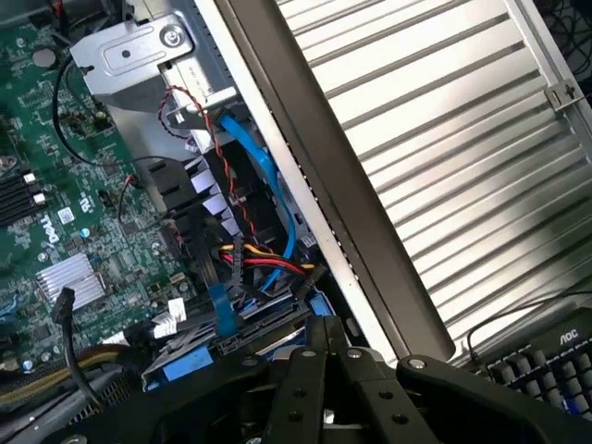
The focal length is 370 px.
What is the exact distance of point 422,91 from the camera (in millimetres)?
413

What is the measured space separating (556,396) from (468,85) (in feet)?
1.132

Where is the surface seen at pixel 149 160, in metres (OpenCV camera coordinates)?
(-0.143, -0.064, 0.355)

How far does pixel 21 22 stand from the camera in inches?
13.49

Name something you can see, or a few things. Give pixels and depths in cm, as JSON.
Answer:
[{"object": "slatted table", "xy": [445, 139], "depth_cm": 41.7}, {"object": "keyboard", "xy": [545, 362], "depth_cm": 36.3}, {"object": "disk", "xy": [263, 326], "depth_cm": 21.7}]

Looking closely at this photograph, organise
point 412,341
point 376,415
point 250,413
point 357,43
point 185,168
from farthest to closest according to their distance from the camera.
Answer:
point 357,43 > point 185,168 > point 412,341 > point 250,413 > point 376,415

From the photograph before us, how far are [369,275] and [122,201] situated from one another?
24.9 cm

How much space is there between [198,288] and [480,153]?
0.345 meters

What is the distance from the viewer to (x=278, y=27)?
216 millimetres

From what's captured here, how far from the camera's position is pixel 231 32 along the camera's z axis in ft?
0.701

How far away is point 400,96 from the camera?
41.1 centimetres

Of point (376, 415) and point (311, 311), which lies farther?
point (311, 311)

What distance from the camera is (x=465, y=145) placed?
41.8 centimetres

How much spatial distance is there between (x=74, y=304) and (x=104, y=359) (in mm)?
84

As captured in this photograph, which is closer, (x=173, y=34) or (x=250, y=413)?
(x=250, y=413)

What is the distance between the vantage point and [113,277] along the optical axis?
33.3cm

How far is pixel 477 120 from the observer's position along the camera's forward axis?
42.2 centimetres

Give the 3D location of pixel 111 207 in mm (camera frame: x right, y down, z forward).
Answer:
(-172, -17, 339)
